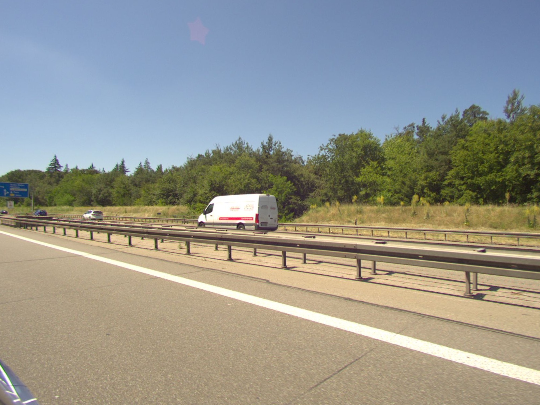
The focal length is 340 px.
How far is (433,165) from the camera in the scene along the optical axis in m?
41.6

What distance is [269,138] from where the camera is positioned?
6777 cm

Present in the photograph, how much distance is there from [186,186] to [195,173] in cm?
629

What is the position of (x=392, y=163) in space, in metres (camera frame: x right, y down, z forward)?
(15.71, -4.90, 43.51)

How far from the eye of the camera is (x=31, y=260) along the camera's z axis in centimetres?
1024

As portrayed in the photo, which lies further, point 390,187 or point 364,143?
point 364,143

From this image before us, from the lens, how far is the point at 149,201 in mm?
75692

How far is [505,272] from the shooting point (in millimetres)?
4973

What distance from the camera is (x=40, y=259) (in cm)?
1030

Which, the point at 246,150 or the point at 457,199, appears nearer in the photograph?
the point at 457,199

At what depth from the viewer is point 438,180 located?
3983 cm

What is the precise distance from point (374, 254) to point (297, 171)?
66114mm

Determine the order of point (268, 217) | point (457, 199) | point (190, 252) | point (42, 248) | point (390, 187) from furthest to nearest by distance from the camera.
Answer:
point (390, 187) > point (457, 199) > point (268, 217) > point (42, 248) > point (190, 252)

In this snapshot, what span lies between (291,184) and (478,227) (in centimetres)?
4088

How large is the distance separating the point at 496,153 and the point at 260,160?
1485 inches

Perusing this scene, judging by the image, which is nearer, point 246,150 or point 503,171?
point 503,171

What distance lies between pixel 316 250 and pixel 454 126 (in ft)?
136

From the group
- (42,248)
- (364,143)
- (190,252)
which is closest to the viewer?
(190,252)

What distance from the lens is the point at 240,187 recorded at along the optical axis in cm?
5592

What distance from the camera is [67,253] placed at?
11.9 metres

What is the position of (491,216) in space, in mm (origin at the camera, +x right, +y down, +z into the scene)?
(15956, 986, 24407)

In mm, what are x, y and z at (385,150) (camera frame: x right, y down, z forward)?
(16649, -7281, 48792)

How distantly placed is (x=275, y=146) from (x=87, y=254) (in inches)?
2245
